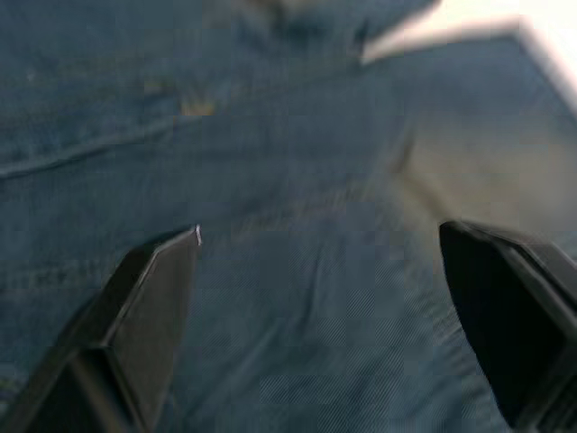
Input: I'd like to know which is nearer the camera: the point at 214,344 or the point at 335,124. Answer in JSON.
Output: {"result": "point at 214,344"}
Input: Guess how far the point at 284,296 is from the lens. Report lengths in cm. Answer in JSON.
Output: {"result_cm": 20.2}
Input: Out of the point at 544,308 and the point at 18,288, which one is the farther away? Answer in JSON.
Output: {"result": "point at 18,288"}
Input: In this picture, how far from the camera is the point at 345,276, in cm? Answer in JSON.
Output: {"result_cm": 21.7}
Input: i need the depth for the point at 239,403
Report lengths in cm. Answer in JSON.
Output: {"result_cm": 17.1}
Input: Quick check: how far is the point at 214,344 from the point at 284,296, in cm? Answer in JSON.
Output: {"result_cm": 4.6}
